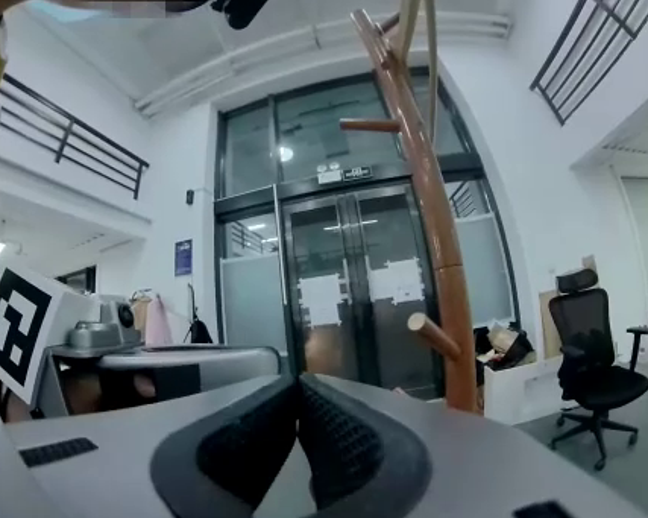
Input: Need depth of the point at (337, 214) from the camera. Give it in m. Format: JSON
Output: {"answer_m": 2.77}
Input: Based on this photo, what's the distance between the stand near (434, 217) and the point at (497, 260), in m? Format: JSON
Output: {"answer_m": 2.98}
